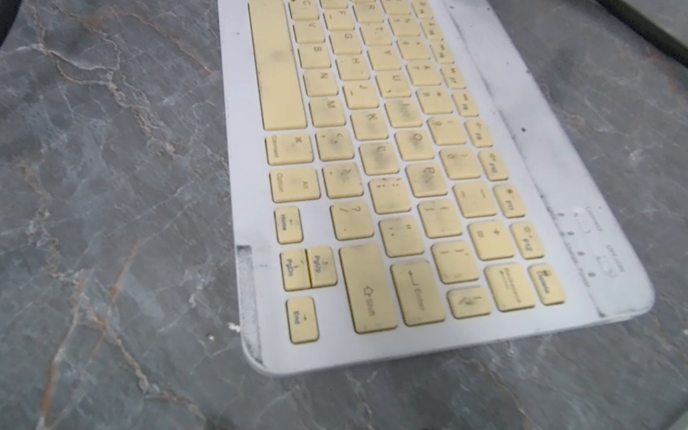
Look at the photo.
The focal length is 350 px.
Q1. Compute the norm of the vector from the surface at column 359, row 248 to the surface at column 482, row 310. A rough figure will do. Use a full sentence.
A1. A straight line from the surface at column 359, row 248 to the surface at column 482, row 310 would be 5 centimetres long.

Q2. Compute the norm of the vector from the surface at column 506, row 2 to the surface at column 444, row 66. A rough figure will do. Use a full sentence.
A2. A straight line from the surface at column 506, row 2 to the surface at column 444, row 66 would be 8 centimetres long.

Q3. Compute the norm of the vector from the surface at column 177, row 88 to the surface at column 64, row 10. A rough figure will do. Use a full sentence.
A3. A straight line from the surface at column 177, row 88 to the surface at column 64, row 10 would be 8 centimetres long.

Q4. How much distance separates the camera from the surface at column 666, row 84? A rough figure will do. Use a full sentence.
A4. In this image, the depth of the surface at column 666, row 84 is roughly 22 centimetres.

